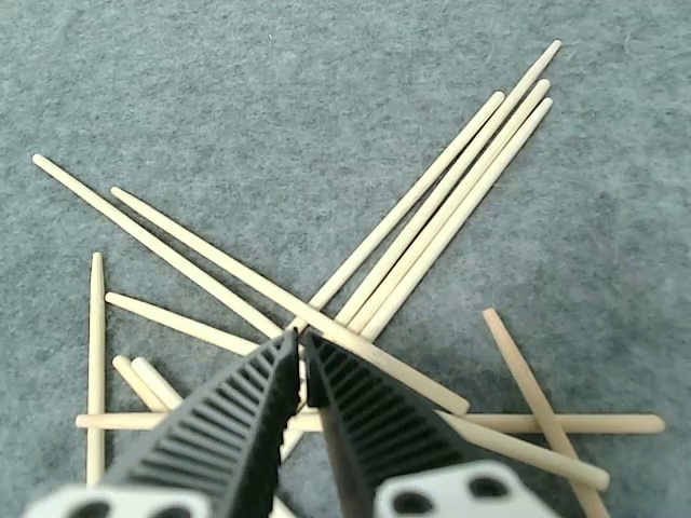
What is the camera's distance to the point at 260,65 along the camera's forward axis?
23.3cm

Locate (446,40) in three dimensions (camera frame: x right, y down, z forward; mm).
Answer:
(51, -98, 225)

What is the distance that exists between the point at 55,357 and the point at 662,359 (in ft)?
0.683

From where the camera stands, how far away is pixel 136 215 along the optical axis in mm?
202

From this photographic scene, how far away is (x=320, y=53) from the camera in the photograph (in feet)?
0.759

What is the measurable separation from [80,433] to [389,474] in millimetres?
129

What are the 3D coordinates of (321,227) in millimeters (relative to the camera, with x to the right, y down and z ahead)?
(-5, -10, 189)

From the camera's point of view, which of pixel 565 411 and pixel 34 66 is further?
pixel 34 66

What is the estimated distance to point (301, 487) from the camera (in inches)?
6.03

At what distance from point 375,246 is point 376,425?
0.313ft

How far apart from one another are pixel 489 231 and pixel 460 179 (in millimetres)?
24

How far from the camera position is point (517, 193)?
186 mm

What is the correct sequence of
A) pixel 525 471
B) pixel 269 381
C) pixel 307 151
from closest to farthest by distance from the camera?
pixel 269 381
pixel 525 471
pixel 307 151

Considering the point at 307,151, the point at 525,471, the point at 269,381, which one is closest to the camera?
the point at 269,381

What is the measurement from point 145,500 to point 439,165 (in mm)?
157

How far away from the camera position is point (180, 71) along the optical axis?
0.239 m

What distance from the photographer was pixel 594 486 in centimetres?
13.9

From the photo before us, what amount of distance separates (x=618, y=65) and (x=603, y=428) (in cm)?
15.2

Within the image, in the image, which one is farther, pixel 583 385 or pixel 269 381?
pixel 583 385

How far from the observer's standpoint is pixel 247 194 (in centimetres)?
20.1

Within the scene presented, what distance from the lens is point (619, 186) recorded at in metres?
0.185

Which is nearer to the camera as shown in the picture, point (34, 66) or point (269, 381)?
point (269, 381)

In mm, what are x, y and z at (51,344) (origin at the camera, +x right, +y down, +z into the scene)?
(-104, 33, 181)
